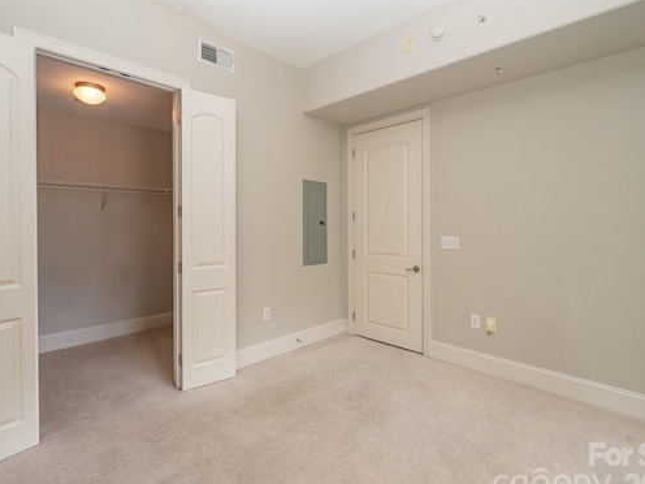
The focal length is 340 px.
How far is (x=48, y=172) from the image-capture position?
360 cm

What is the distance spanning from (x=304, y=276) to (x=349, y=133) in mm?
1784

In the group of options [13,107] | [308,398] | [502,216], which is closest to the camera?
[13,107]

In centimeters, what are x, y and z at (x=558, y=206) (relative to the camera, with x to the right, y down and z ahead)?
(182, -28, 270)

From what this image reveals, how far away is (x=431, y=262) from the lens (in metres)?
3.39

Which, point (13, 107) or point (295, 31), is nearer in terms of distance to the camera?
point (13, 107)

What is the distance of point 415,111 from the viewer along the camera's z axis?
3.45 meters

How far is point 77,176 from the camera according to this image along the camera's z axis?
3791 millimetres

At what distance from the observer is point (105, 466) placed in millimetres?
1743

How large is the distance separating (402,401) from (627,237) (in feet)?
6.40

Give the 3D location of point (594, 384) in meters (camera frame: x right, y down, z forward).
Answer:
(1.97, 1.04, 2.55)

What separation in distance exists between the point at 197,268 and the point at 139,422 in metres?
1.11

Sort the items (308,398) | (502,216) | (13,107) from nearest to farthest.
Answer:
(13,107) < (308,398) < (502,216)

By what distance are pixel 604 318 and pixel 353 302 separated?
7.52 feet

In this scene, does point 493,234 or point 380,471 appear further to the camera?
point 493,234

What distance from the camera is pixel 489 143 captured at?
9.93 ft

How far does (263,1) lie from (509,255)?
2820mm

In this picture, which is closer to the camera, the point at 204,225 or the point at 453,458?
the point at 453,458

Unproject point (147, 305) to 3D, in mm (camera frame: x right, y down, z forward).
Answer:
(-2359, 845, 4390)

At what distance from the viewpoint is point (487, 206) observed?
3048 millimetres

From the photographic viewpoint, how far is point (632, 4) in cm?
192

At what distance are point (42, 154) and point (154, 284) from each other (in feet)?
6.44

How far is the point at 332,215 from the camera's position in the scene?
3984 millimetres
